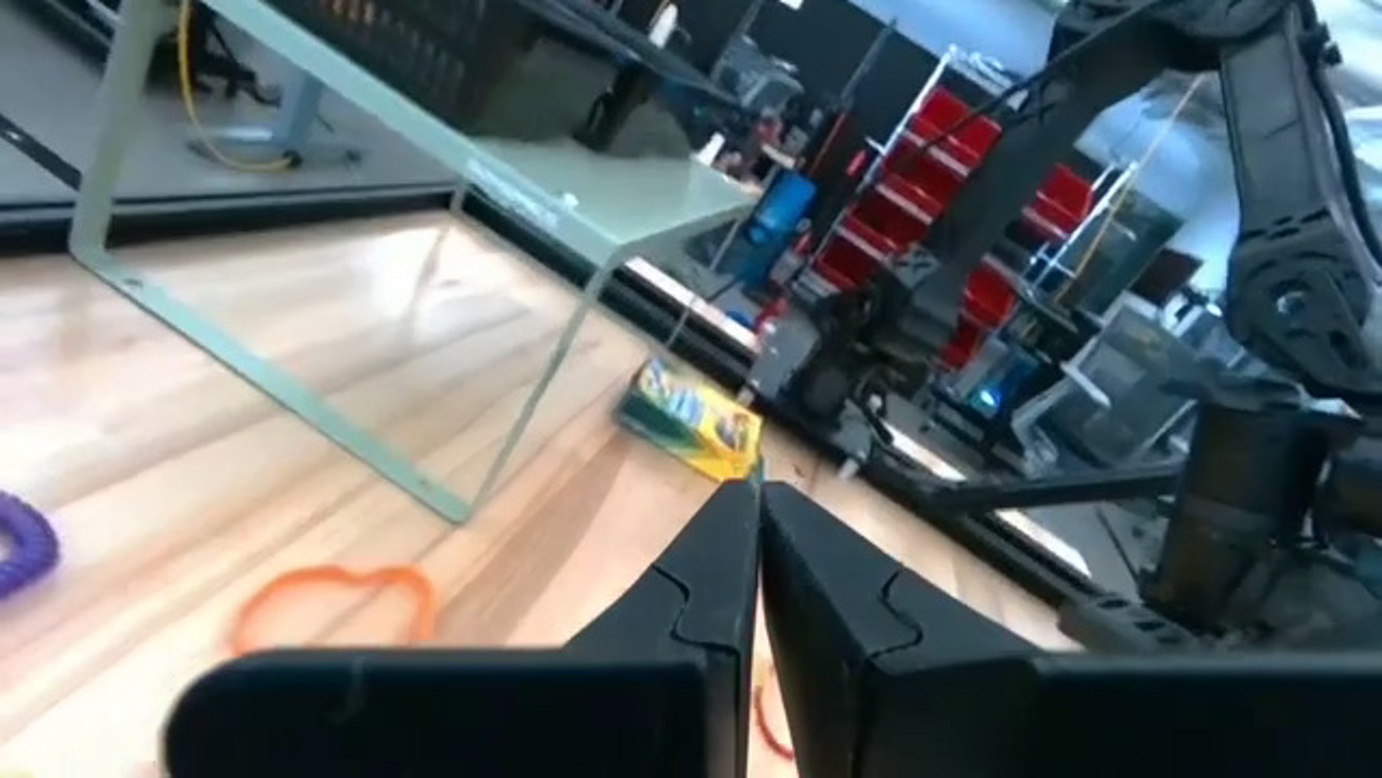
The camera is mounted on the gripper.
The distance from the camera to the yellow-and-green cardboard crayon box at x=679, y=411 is 48 centimeters.
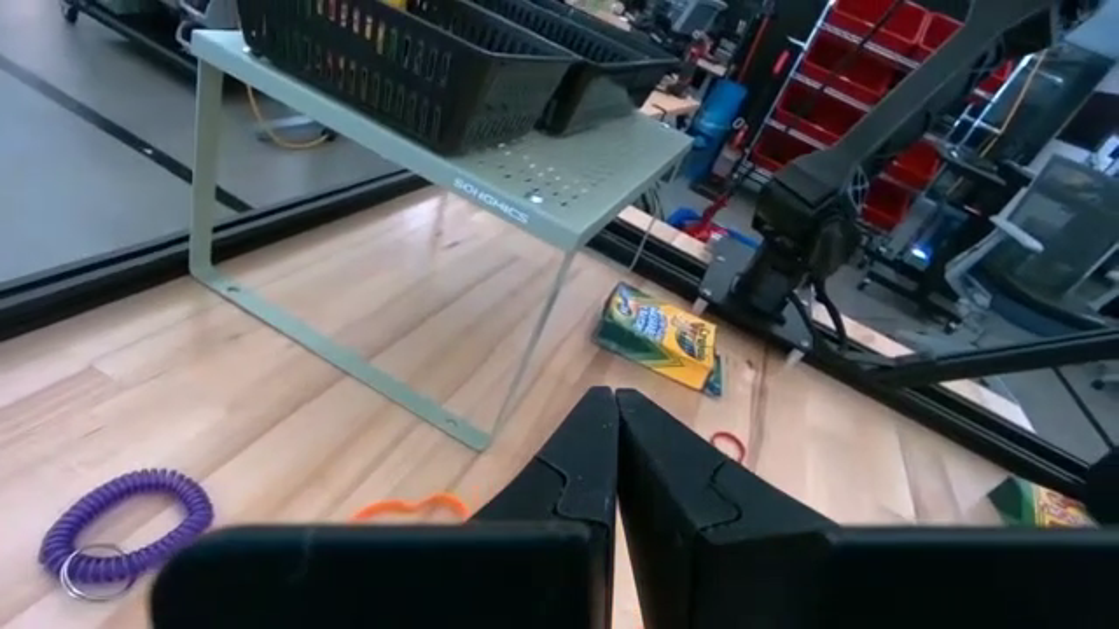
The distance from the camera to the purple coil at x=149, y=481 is 25 centimeters.
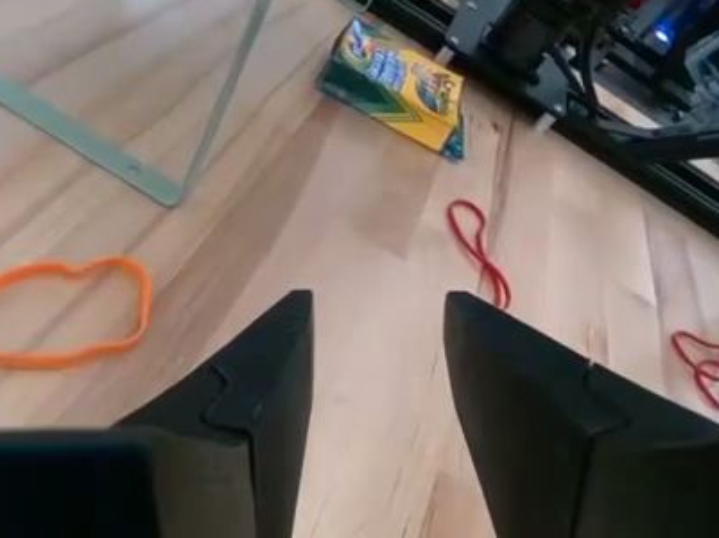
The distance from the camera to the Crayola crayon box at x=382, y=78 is 40 centimeters.
